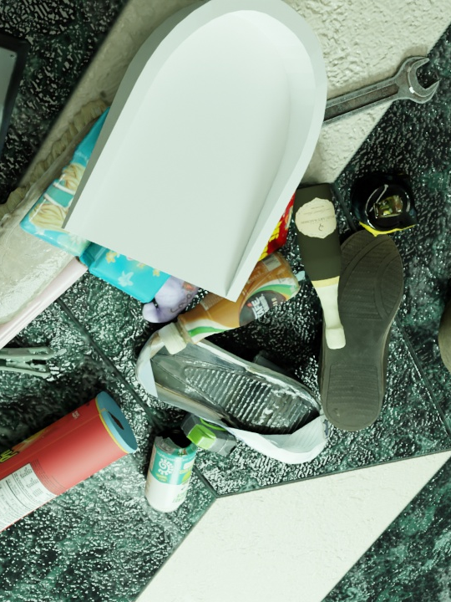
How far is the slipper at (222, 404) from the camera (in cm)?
94.7
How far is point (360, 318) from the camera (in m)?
0.888
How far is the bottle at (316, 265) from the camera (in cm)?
85.5
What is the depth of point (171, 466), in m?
0.957
